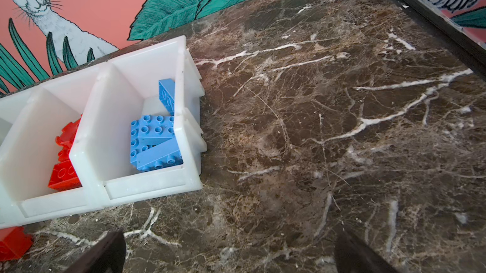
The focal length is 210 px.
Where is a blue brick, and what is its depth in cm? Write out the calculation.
Pixel: (165, 83)
Endpoints: (166, 79), (166, 109)
Size in pixels = 109 - 79 = 30 px
True size ≈ 4.2 cm
Distance from the camera = focal length * true size / size in pixels = 210 * 4.2 / 30 = 29.4 cm
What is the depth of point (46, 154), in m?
0.295
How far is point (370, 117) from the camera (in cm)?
23.5
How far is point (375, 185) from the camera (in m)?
0.201
